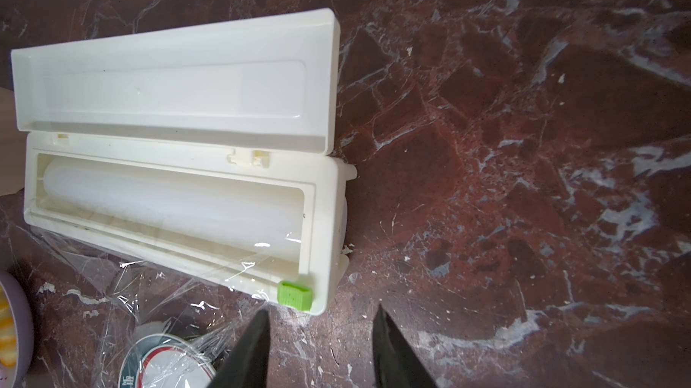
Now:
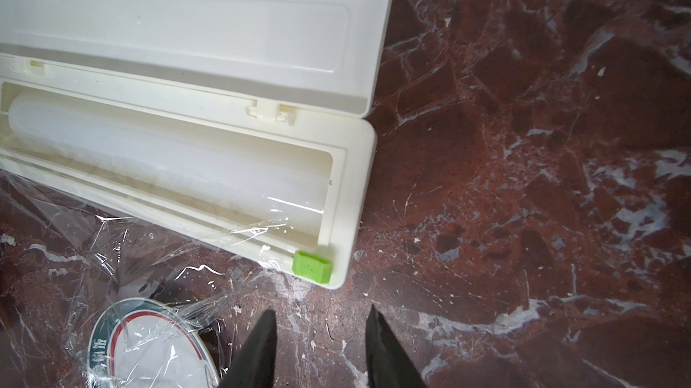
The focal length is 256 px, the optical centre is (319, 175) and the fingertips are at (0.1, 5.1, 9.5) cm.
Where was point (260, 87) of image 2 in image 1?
[238, 137]
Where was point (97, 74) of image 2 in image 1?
[109, 139]
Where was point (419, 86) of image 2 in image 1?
[391, 112]
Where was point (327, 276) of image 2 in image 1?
[308, 303]
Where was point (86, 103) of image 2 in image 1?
[102, 164]
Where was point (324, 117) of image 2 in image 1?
[292, 157]
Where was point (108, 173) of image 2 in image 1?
[122, 222]
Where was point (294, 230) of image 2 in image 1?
[281, 260]
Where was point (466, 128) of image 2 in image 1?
[440, 146]
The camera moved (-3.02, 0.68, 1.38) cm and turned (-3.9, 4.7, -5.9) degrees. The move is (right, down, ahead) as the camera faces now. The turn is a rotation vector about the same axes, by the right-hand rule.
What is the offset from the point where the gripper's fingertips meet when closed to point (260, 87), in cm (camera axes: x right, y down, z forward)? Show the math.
In image 1: (238, 137)
Lens distortion: small
With the camera's turn undone = (238, 137) rotated by (3.9, -4.7, 5.9) degrees = (218, 108)
Disparity in x = 218 - 260 = -42 px
Pixels from centre = 218 - 319 = -101 px
Depth = (focal length * move right - pixels from centre * move ahead) / disparity = (256 * (-3.02) - (-101) * 1.38) / (-42) = (-773.12 - (-139.38)) / (-42) = -633.74 / (-42) = 15.1 cm
Right of the camera: about -3.5 cm
Down from the camera: about -4.8 cm
From the fingertips = (right, down, depth) - fingertips = (-3.5, -4.8, 15.1) - (0.1, 5.1, 9.5) = (-3.6, -9.9, 5.6) cm
If I closed now, would that point be between the fingertips? no
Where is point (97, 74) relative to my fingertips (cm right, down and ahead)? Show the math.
In image 1: (109, 139)
Lens distortion: small
With the camera's turn undone = (109, 139) rotated by (3.9, -4.7, 5.9) degrees = (74, 93)
Disparity in x = 74 - 97 = -23 px
Pixels from centre = 74 - 319 = -245 px
Depth = (focal length * move right - pixels from centre * move ahead) / disparity = (256 * (-3.02) - (-245) * 1.38) / (-23) = (-773.12 - (-338.1)) / (-23) = -435.02 / (-23) = 18.9 cm
Right of the camera: about -16.4 cm
Down from the camera: about -7.0 cm
From the fingertips = (right, down, depth) - fingertips = (-16.4, -7.0, 18.9) - (0.1, 5.1, 9.5) = (-16.5, -12.1, 9.4) cm
If I closed now, would that point be between the fingertips? no
